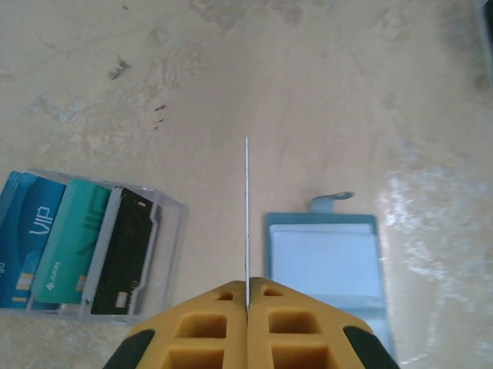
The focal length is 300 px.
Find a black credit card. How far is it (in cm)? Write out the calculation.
Position in the image: (129, 242)
Endpoints: (110, 314), (141, 196)
Size in pixels = √((141 - 110)² + (314 - 196)²) = 122 px
Physical size ≈ 9.1 cm
Depth = focal length · physical size / size in pixels = 300 · 9.1 / 122 = 22.4 cm
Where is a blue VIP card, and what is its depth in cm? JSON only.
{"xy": [29, 197], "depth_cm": 22.0}
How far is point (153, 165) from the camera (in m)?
0.302
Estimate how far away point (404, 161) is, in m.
0.310
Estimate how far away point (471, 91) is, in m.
0.345
